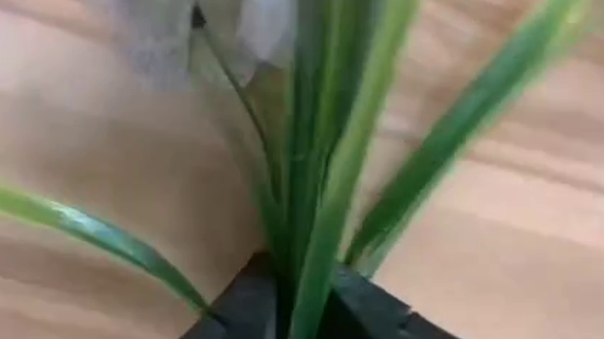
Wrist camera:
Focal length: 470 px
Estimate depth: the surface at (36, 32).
9.3 cm
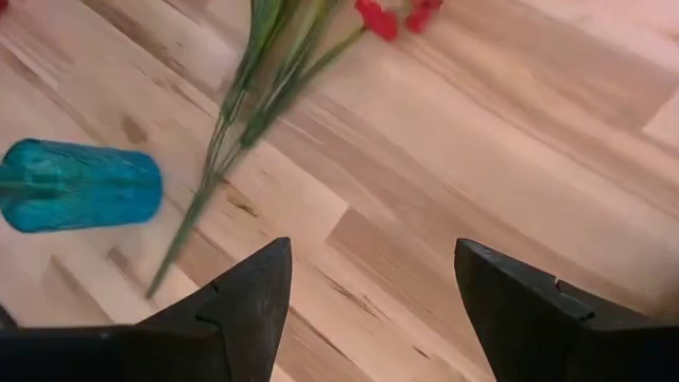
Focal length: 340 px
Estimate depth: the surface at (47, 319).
34.3 cm
